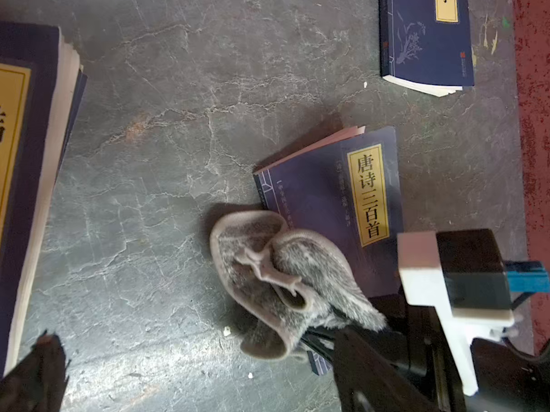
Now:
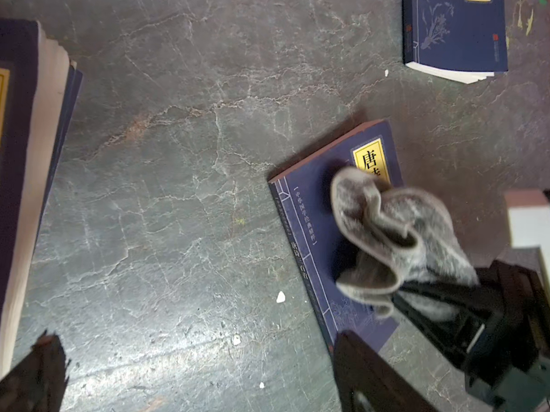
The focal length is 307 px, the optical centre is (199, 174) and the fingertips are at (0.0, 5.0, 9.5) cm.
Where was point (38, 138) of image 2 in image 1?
[54, 130]
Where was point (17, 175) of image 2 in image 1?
[35, 163]
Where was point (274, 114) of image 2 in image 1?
[262, 120]
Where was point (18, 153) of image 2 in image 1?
[36, 143]
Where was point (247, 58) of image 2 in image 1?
[238, 67]
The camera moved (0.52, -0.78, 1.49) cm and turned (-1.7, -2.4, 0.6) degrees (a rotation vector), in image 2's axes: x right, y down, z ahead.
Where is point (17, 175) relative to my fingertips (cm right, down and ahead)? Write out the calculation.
In image 1: (35, 163)
Lens distortion: small
Without the rotation = (35, 163) rotated by (1.7, 2.4, -0.6) degrees = (51, 156)
Shift in x = 51 − 17 = 34 px
Pixels from centre = 51 − 199 = -148 px
Depth = (focal length × move right − pixels from centre × move ahead) ÷ shift = (307 × 0.52 − (-148) × 1.49) ÷ 34 = (159.64 − (-220.52)) ÷ 34 = 380.16 ÷ 34 = 11.2 cm
Right of the camera = (x − centre x) × depth ÷ focal length = (17 − 199) × 11.2 ÷ 307 = -6.6 cm
Down from the camera = (y − centre y) × depth ÷ focal length = (175 − 174) × 11.2 ÷ 307 = 0.0 cm
From the fingertips = (right, down, depth) − fingertips = (-6.6, 0.0, 11.2) − (0.0, 5.0, 9.5) = (-6.6, -5.0, 1.7) cm
If I closed now, would that point be between the fingertips? no
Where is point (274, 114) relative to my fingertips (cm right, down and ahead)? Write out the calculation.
In image 1: (262, 120)
Lens distortion: small
Without the rotation = (262, 120) rotated by (1.7, 2.4, -0.6) degrees = (275, 109)
Shift in y = 109 − 114 = -5 px, too small to triangulate
Depth ≈ 25.2 cm
Right of the camera ≈ 6.1 cm
Down from the camera ≈ -4.6 cm
From the fingertips = (right, down, depth) − fingertips = (6.1, -4.6, 25.2) − (0.0, 5.0, 9.5) = (6.1, -9.6, 15.7) cm
If I closed now, would that point be between the fingertips? no
